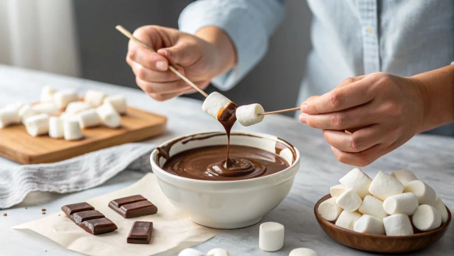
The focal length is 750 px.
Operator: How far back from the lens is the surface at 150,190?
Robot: 37.8 inches from the camera.
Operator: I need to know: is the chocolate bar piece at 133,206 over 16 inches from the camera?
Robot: Yes.
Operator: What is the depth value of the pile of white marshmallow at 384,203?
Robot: 31.4 inches, roughly.
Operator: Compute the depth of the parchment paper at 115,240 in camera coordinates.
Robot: Looks like 32.5 inches.
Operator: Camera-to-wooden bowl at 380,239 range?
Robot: I'd say 30.5 inches.
